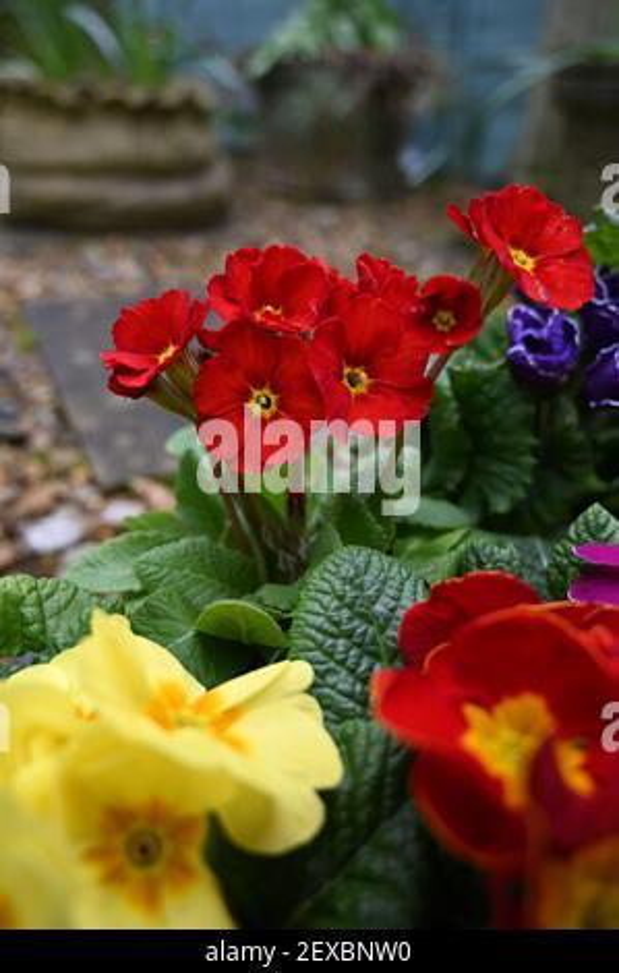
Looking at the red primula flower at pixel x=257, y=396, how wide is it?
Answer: 1.4 inches.
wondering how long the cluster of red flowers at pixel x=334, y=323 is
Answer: 5.0 inches.
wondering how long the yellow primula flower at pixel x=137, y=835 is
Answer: 1.7 inches.
